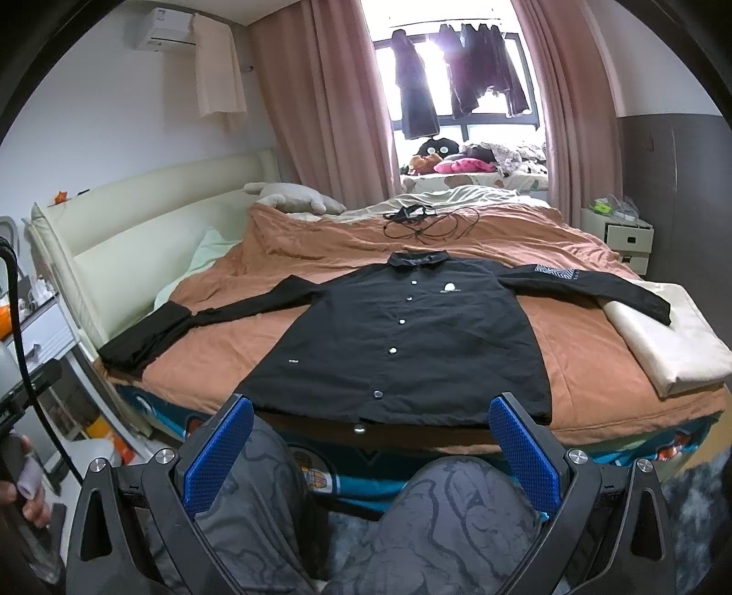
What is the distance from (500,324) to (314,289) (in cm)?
48.2

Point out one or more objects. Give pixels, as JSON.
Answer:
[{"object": "folded cream cloth", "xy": [673, 339]}]

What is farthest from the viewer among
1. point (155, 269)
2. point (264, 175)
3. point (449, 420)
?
point (264, 175)

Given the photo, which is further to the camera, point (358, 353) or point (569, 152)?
point (569, 152)

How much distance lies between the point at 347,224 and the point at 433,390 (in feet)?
3.361

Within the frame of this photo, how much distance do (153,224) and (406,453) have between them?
140.6 centimetres

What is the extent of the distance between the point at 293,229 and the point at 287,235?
5.1 centimetres

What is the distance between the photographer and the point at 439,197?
5.002ft

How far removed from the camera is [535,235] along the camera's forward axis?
92.8 cm

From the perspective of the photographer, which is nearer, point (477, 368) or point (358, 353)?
point (477, 368)

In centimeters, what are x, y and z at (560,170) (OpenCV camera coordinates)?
(122.0, -92.0, 134.5)

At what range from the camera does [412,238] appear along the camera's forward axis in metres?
1.079

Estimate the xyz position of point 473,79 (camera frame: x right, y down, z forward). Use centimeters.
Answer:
(78.7, -177.5, 149.5)

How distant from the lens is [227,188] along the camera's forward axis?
1.509 meters

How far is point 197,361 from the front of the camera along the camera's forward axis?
58.0 centimetres

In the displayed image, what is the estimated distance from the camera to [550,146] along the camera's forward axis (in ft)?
4.286

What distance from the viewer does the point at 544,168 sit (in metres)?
1.605

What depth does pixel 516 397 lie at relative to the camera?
0.345 meters
